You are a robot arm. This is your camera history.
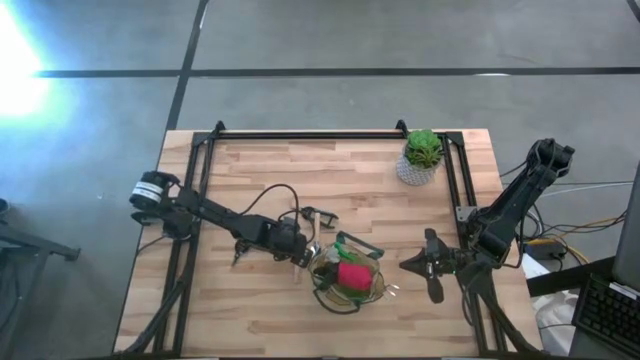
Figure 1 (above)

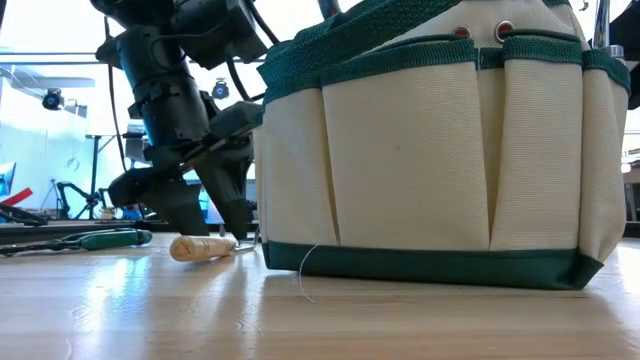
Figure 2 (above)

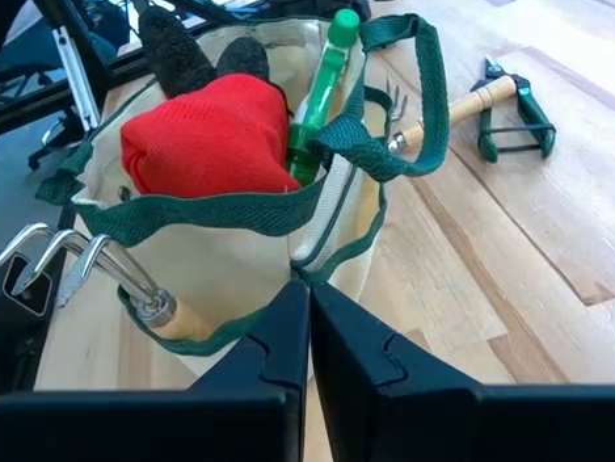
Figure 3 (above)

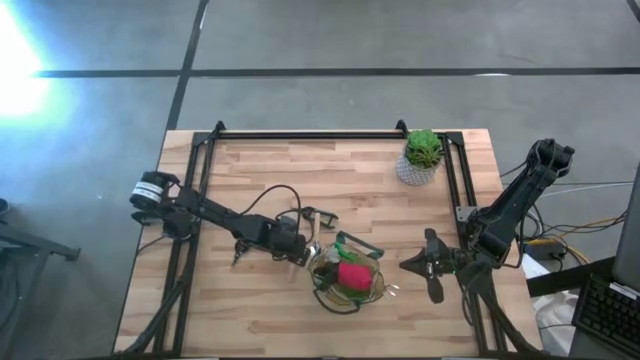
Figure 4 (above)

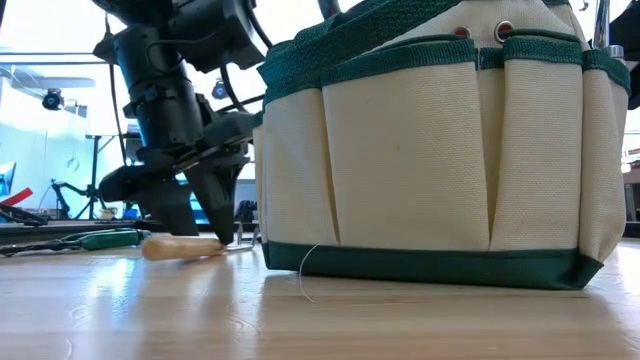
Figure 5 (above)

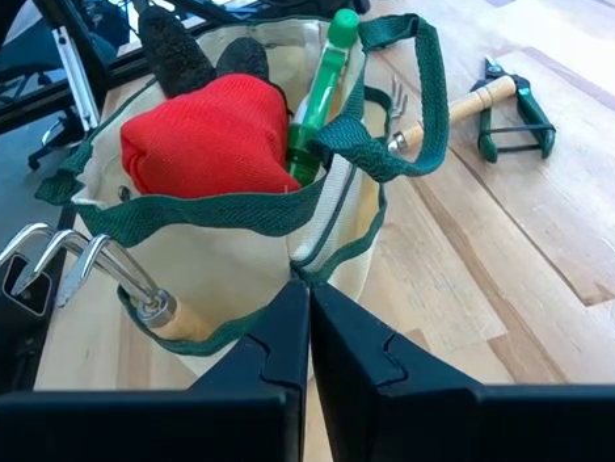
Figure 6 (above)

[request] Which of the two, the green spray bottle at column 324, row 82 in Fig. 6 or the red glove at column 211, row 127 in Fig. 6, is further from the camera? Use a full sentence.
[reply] Between the green spray bottle at column 324, row 82 in Fig. 6 and the red glove at column 211, row 127 in Fig. 6, the object deeper in the scene is the green spray bottle.
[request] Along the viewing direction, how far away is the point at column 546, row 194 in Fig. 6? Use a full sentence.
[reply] The depth of the point at column 546, row 194 in Fig. 6 is 30.7 cm.
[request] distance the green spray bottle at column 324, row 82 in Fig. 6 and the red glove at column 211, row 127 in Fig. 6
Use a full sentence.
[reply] In the real scene, the green spray bottle at column 324, row 82 in Fig. 6 and the red glove at column 211, row 127 in Fig. 6 are separated by 7.5 cm, point to point.
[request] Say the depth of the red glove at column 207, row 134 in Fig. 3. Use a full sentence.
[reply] The distance between the lens and the red glove at column 207, row 134 in Fig. 3 is 17.3 cm.
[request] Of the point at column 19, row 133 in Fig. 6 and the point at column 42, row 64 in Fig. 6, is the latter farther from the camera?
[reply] no
